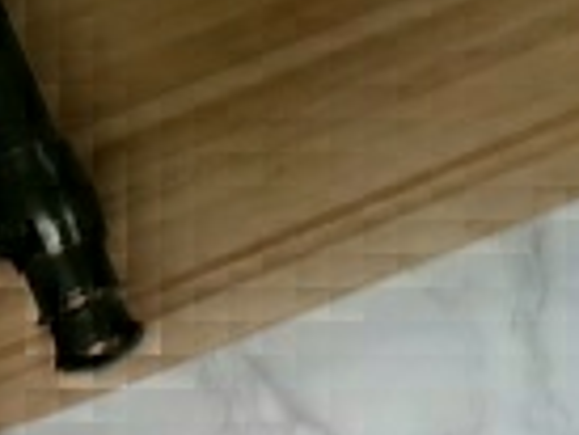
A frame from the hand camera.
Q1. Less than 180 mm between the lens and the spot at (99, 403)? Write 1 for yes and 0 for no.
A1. 0

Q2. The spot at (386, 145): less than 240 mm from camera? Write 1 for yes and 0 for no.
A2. 0

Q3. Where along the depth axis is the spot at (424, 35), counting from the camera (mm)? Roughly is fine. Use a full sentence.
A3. The image puts the spot at (424, 35) at a depth of 410 mm.

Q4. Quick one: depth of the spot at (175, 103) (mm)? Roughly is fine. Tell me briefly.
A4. The spot at (175, 103) sits 409 mm from the camera.

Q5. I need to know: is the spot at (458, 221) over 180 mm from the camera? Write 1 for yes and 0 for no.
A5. 1

